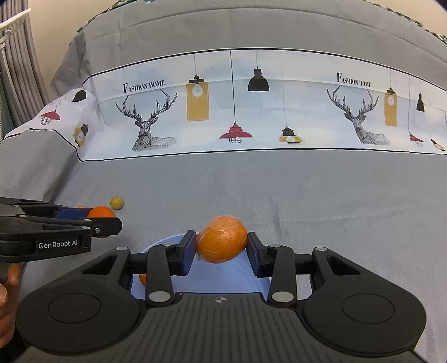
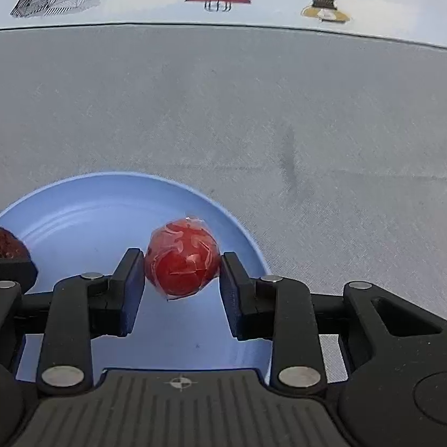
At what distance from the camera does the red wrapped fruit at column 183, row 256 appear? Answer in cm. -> 13.2 cm
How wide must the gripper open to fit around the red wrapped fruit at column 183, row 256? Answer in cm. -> 2.7 cm
